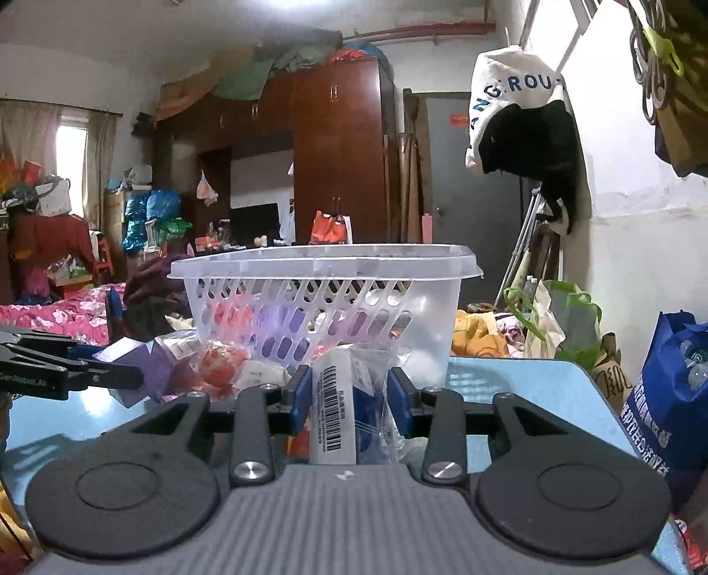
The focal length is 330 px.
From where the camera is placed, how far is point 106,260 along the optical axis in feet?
9.606

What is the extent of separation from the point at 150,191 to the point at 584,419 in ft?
13.086

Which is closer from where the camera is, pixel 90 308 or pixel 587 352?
pixel 587 352

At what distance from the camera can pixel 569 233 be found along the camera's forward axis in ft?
3.978

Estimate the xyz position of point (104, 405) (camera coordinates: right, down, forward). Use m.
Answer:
(-0.252, 0.113, 0.254)

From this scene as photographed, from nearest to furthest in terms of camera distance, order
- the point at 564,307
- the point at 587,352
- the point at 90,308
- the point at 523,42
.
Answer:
the point at 587,352, the point at 564,307, the point at 523,42, the point at 90,308

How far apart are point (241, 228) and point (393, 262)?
326.4 cm

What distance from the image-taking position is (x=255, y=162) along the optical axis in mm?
3235

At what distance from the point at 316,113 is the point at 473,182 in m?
1.436

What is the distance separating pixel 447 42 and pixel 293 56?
4.949ft

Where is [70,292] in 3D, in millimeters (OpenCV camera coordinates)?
(-2435, -22, 2102)

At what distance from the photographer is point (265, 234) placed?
10.156ft

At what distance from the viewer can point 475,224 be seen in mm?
2583

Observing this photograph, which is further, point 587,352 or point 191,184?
point 191,184

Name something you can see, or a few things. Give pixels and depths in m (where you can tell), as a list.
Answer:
- purple box (142, 363): 0.211 m
- blue bag (673, 398)

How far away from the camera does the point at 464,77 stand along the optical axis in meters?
2.473

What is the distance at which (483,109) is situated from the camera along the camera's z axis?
1.085m

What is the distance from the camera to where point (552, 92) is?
3.394 feet
